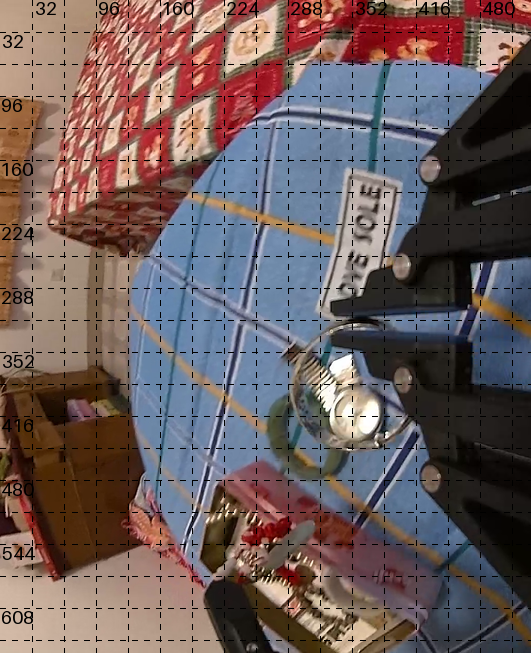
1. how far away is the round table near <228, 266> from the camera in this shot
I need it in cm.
Somewhere near 25.7 centimeters.
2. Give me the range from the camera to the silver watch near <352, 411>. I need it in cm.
I'd estimate 18.4 centimeters.
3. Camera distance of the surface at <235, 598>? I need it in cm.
10.4 centimeters or so.
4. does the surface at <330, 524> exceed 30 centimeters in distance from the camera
No
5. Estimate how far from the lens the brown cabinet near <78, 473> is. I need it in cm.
93.3 centimeters.
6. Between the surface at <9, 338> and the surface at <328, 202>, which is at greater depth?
Farther: the surface at <9, 338>
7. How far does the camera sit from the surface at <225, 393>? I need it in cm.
Estimated at 27.8 centimeters.
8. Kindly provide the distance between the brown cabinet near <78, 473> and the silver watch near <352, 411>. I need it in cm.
About 116.5 centimeters.
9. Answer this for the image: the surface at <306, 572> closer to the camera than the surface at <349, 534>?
No
